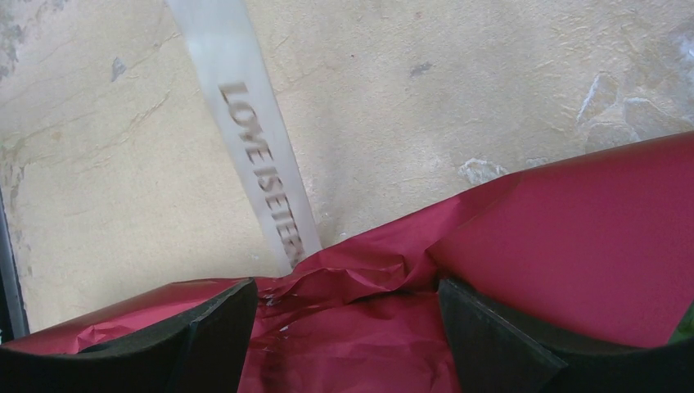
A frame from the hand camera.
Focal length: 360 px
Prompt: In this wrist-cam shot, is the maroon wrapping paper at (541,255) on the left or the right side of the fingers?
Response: right

